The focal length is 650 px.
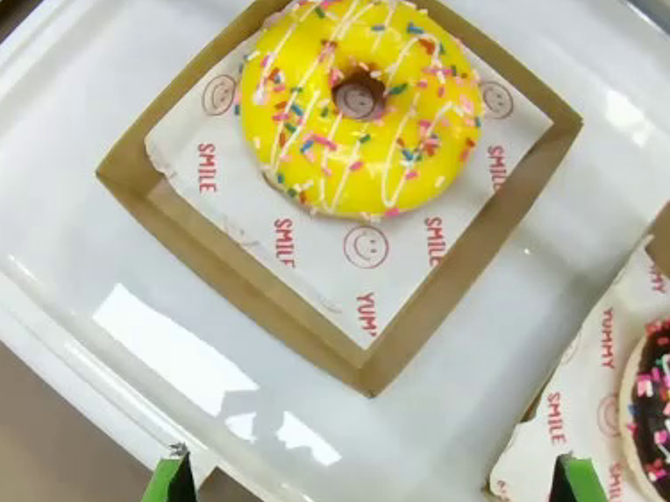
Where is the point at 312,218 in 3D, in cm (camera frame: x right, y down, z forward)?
(-0.9, -1.3, 25.6)

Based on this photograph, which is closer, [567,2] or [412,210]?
[412,210]

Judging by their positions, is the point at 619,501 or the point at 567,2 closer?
the point at 619,501

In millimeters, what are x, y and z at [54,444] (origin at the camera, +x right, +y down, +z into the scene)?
(-112, 75, 233)

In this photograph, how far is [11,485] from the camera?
0.23 metres

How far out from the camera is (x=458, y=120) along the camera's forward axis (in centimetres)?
23.7

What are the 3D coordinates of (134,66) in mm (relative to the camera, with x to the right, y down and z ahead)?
(-86, -80, 263)

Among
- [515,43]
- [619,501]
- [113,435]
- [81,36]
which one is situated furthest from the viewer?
[515,43]

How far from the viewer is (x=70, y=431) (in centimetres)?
23.4

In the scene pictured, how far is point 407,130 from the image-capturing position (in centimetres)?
23.3

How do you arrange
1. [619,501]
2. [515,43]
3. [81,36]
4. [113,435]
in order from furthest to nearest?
[515,43]
[81,36]
[619,501]
[113,435]

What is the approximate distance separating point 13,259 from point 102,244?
1.49 inches

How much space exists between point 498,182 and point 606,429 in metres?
0.11

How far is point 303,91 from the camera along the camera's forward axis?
0.768ft

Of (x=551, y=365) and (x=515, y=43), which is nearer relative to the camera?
(x=551, y=365)

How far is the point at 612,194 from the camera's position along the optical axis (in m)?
0.27

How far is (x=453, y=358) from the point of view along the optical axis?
0.25 m

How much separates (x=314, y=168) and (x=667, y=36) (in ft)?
0.65

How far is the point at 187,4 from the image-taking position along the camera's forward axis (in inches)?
10.74

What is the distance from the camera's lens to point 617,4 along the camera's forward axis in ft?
0.94

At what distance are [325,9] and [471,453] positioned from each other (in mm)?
183

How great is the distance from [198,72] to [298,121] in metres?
0.05
